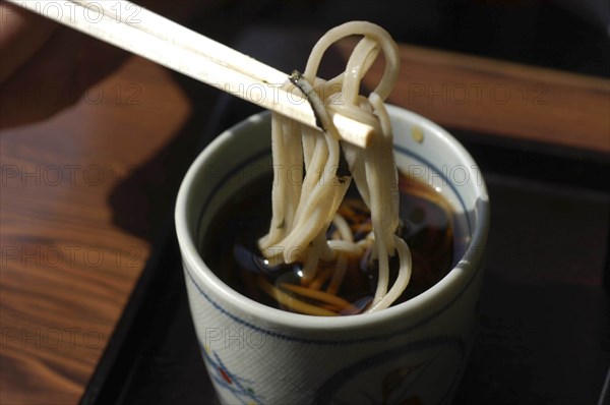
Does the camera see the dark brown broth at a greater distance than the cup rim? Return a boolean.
True
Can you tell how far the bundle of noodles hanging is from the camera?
It's roughly 0.328 m from the lens.
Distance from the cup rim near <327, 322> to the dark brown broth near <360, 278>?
Straight line: 0.055 m.
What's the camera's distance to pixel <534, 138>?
Estimated at 0.446 m.
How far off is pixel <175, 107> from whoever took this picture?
It's about 0.473 m away.
